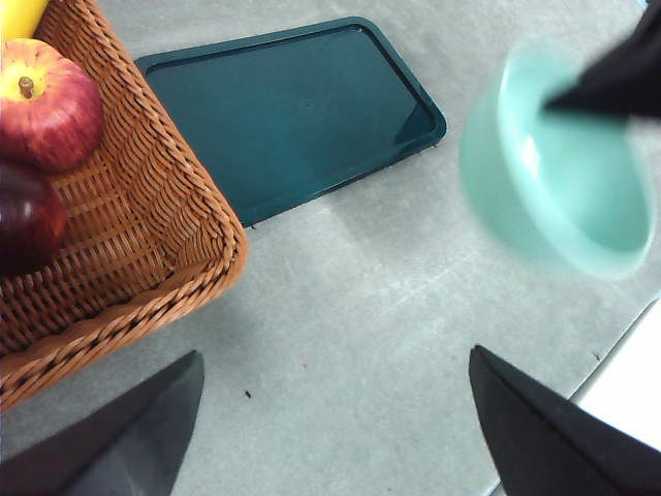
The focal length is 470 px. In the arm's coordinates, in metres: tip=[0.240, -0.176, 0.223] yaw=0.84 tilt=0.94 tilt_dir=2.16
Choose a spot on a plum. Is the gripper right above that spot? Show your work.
Plum: at (26, 217)
Where the gripper would land: (235, 458)
Gap right in the image ≈ -0.127 m
Gap up in the image ≈ 0.100 m
Image right, in the arm's axes = (cos(yaw), sin(yaw)) = (cos(0.84), sin(0.84)) = (0.667, 0.745)
Image up, in the arm's axes = (-sin(yaw), cos(yaw)) = (-0.745, 0.667)
Move = gap right * image right + gap up * image up = -0.127 * (0.667, 0.745) + 0.100 * (-0.745, 0.667) = (-0.159, -0.028) m
New position = tip + move = (0.240, -0.176) + (-0.159, -0.028) = (0.081, -0.204) m
Distance to move = sqrt((-0.159)^2 + (-0.028)^2) = 0.161 m
Lined up (within 0.02 m)? 0.161 >= 0.02, so no
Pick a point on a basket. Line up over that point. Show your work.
Basket: at (135, 233)
Where the gripper would land: (235, 458)
Gap right in the image ≈ -0.084 m
Gap up in the image ≈ 0.133 m
Image right, in the arm's axes = (cos(yaw), sin(yaw)) = (cos(0.84), sin(0.84)) = (0.667, 0.745)
Image up, in the arm's axes = (-sin(yaw), cos(yaw)) = (-0.745, 0.667)
Move = gap right * image right + gap up * image up = -0.084 * (0.667, 0.745) + 0.133 * (-0.745, 0.667) = (-0.155, 0.026) m
New position = tip + move = (0.240, -0.176) + (-0.155, 0.026) = (0.085, -0.150) m
Distance to move = sqrt((-0.155)^2 + 0.026^2) = 0.157 m
Lined up already (within 0.02 m)? 0.157 >= 0.02, so no
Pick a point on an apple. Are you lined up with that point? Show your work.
Apple: at (46, 103)
Where the gripper would land: (235, 458)
Gap right in the image ≈ -0.133 m
Gap up in the image ≈ 0.163 m
Image right, in the arm's axes = (cos(yaw), sin(yaw)) = (cos(0.84), sin(0.84)) = (0.667, 0.745)
Image up, in the arm's axes = (-sin(yaw), cos(yaw)) = (-0.745, 0.667)
Move = gap right * image right + gap up * image up = -0.133 * (0.667, 0.745) + 0.163 * (-0.745, 0.667) = (-0.210, 0.010) m
New position = tip + move = (0.240, -0.176) + (-0.210, 0.010) = (0.030, -0.166) m
Distance to move = sqrt((-0.210)^2 + 0.010^2) = 0.210 m
Lined up (within 0.02 m)? 0.210 >= 0.02, so no
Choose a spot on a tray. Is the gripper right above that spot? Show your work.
Tray: at (290, 115)
Where the gripper would land: (235, 458)
Gap right in the image ≈ 0.015 m
Gap up in the image ≈ 0.275 m
Image right, in the arm's axes = (cos(yaw), sin(yaw)) = (cos(0.84), sin(0.84)) = (0.667, 0.745)
Image up, in the arm's axes = (-sin(yaw), cos(yaw)) = (-0.745, 0.667)
Move = gap right * image right + gap up * image up = 0.015 * (0.667, 0.745) + 0.275 * (-0.745, 0.667) = (-0.195, 0.195) m
New position = tip + move = (0.240, -0.176) + (-0.195, 0.195) = (0.045, 0.019) m
Distance to move = sqrt((-0.195)^2 + 0.195^2) = 0.276 m
Lined up (within 0.02 m)? 0.276 >= 0.02, so no
